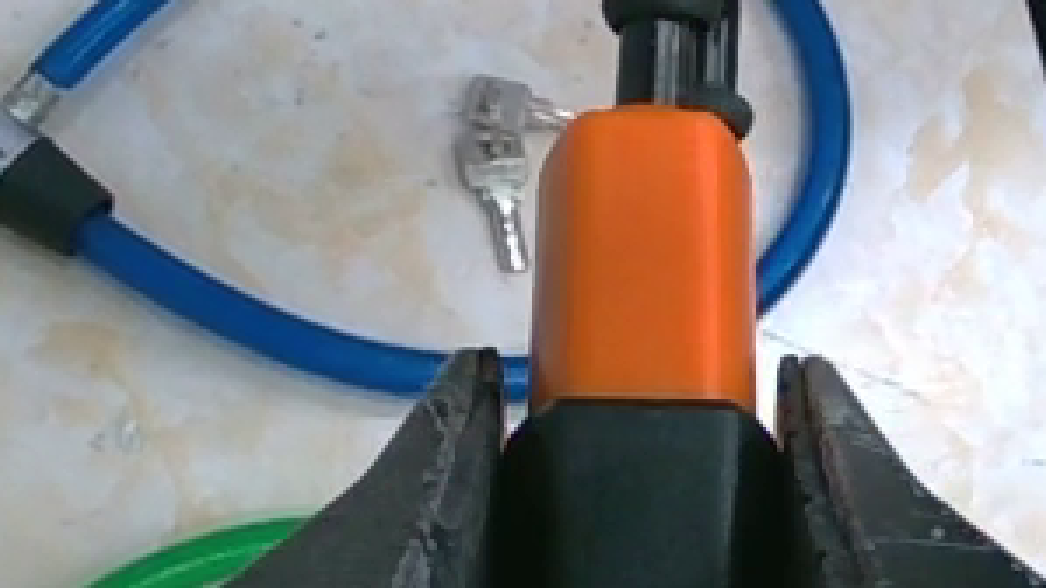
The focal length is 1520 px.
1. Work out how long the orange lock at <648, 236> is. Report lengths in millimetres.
25
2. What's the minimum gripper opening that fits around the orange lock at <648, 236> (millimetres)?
17
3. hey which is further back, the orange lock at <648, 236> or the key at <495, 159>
key
